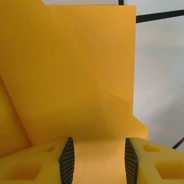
To line the hand up with the paper at (x=35, y=59), how far left or right, and how far up or down?
Options: left 2.2 cm, down 4.0 cm | right 2.2 cm, up 4.0 cm | right 2.2 cm, down 4.0 cm | left 2.2 cm, up 4.0 cm
left 2.2 cm, up 4.0 cm
